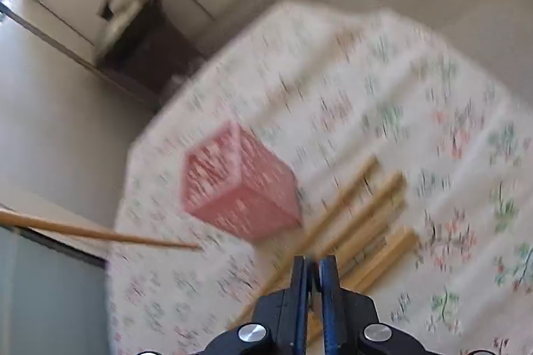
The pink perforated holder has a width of 118 mm.
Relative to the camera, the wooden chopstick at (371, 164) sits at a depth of 329 mm.
